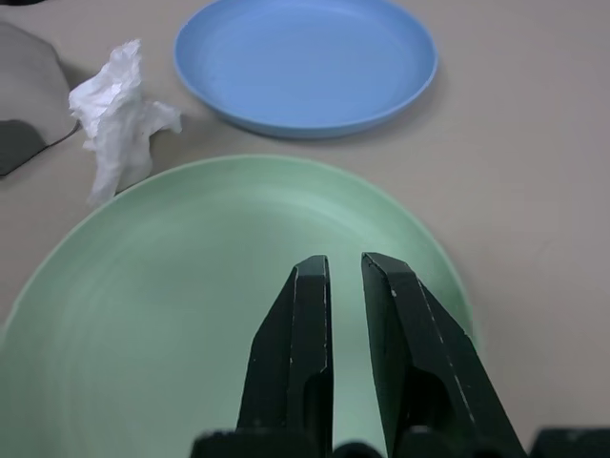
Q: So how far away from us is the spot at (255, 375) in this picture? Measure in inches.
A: 2.4 in
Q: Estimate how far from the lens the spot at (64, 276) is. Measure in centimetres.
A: 17.1 cm
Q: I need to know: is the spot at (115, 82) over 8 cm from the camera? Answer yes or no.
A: yes
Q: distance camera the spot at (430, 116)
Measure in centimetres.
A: 25.9 cm
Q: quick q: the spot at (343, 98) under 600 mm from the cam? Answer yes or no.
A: yes
